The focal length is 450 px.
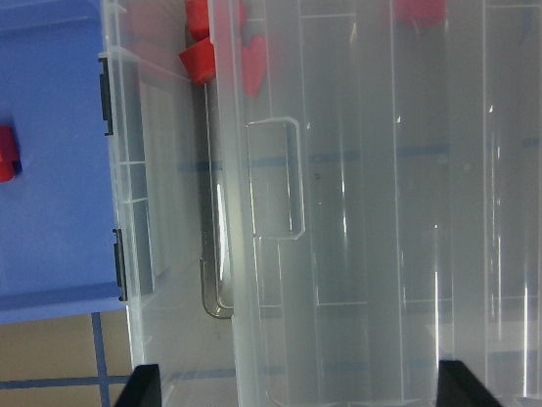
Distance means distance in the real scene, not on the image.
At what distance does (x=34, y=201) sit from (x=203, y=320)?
0.22 meters

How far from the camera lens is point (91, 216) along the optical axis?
488 millimetres

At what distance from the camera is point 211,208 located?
482 mm

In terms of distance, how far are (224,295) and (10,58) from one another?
1.108ft

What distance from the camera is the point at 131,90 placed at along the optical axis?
317 mm

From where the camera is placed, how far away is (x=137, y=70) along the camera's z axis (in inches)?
12.88

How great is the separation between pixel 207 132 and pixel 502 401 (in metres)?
0.37

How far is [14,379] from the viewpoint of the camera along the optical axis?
511 mm

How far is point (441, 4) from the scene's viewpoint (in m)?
0.45

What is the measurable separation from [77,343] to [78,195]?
16.9 centimetres

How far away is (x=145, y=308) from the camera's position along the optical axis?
0.33 m

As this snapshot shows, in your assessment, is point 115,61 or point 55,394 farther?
point 55,394

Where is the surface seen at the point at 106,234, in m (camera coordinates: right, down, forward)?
(-0.180, 0.034, 0.491)

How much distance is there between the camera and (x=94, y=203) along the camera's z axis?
0.49 meters

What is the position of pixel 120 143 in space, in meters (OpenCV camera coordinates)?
(-0.103, -0.041, 0.309)

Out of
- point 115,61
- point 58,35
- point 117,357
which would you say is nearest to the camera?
point 115,61

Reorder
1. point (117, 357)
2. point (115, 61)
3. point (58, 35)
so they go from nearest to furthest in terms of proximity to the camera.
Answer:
1. point (115, 61)
2. point (58, 35)
3. point (117, 357)

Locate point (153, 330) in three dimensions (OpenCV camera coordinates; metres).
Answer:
(-0.089, 0.096, 0.339)

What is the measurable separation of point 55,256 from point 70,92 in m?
0.18

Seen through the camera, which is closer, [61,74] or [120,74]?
[120,74]

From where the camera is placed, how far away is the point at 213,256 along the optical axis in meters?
0.49

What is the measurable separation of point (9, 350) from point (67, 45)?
34.5 centimetres

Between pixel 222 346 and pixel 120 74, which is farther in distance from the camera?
pixel 222 346
